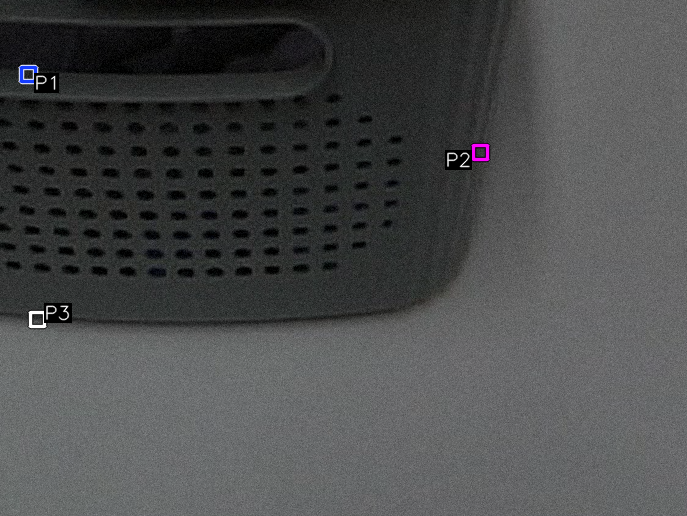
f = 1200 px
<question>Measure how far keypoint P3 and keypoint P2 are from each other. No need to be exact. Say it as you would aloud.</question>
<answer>one hundred eighty millimetres</answer>
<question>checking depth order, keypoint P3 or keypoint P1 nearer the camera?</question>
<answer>keypoint P1</answer>
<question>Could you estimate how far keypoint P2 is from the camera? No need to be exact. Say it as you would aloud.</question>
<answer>four hundred eighteen millimetres</answer>
